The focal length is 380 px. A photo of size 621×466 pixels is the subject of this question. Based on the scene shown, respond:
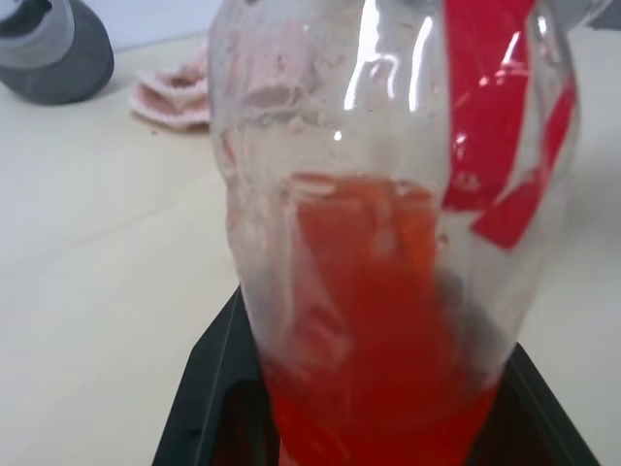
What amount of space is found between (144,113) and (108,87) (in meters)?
0.118

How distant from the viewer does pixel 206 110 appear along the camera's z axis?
0.323 m

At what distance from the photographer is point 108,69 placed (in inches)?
15.80

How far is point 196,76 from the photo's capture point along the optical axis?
0.349m

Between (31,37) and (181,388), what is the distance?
1.406 feet

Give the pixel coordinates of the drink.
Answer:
(374, 320)

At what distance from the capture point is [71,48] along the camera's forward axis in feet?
1.221

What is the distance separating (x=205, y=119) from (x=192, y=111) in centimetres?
1.4

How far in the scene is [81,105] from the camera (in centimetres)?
39.8

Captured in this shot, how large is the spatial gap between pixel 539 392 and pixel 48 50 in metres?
0.466

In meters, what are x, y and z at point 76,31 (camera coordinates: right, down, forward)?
(-0.229, -0.200, 0.370)

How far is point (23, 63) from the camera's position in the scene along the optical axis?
0.363m

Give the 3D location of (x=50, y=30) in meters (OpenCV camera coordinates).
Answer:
(-0.245, -0.195, 0.358)

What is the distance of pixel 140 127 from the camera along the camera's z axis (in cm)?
35.0

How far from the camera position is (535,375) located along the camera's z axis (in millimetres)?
68
